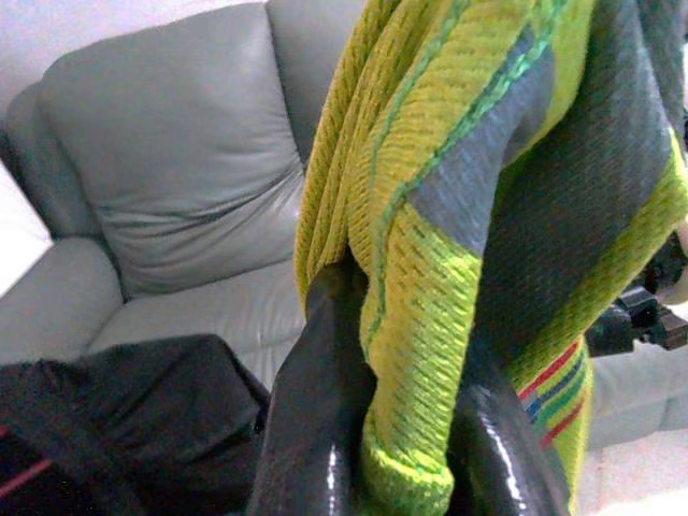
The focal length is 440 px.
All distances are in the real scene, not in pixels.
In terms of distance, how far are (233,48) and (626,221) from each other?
988mm

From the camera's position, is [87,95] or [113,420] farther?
[87,95]

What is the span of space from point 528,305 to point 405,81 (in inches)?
1.74

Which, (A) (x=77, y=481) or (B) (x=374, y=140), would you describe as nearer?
(B) (x=374, y=140)

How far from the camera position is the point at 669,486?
79.3cm

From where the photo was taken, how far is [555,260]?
0.071 m

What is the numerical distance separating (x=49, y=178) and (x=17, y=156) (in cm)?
9.2

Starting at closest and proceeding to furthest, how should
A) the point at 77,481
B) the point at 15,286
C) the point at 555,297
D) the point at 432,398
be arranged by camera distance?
1. the point at 432,398
2. the point at 555,297
3. the point at 77,481
4. the point at 15,286

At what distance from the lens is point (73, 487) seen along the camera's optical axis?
334mm

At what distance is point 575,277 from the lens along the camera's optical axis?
0.071m

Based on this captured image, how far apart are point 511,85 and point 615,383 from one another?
74.4cm

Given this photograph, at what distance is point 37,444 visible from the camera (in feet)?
1.040

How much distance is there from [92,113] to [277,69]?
15.52 inches

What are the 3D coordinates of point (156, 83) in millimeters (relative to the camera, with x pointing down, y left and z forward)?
(-354, 390, 868)

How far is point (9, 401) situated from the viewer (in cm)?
30.8

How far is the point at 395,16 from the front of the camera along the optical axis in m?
0.066

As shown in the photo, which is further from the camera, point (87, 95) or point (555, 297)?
point (87, 95)

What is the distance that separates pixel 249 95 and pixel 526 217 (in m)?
0.947

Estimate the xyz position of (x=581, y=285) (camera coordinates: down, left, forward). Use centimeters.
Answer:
(0.5, -3.9, 7.1)

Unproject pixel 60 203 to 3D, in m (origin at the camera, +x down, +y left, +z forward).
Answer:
(-0.117, 0.626, 0.928)

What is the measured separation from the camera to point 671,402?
751 mm

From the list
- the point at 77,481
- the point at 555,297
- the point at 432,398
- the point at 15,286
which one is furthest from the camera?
the point at 15,286

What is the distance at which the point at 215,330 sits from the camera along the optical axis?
789mm
